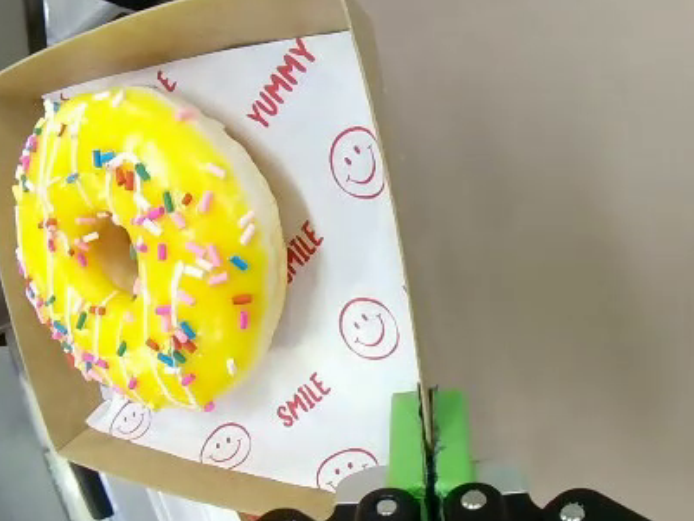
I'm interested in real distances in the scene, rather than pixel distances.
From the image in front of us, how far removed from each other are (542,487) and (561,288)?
0.145 meters

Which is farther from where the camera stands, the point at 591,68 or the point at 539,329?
the point at 539,329

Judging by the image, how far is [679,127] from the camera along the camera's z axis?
34.5 cm

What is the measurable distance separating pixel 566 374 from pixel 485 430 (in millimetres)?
72

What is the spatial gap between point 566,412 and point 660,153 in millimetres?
183

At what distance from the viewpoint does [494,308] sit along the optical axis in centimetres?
41.4

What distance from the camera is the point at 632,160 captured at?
0.361m

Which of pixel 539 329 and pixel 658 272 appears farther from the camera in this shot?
pixel 539 329

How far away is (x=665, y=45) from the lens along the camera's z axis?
13.45 inches

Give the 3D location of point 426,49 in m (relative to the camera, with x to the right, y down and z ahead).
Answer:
(0.053, -0.146, 0.414)

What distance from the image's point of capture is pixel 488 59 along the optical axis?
0.395m

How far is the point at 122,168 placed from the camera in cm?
16.1

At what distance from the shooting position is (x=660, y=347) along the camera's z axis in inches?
14.39

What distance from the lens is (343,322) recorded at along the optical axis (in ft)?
0.572

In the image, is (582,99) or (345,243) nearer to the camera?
(345,243)

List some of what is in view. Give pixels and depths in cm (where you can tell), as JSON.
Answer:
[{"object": "cardboard box", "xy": [355, 336], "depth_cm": 17.4}, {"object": "yellow donut", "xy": [139, 251]}]

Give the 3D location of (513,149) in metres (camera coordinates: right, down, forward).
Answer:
(0.108, -0.073, 0.396)

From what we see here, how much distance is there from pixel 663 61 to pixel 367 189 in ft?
0.933
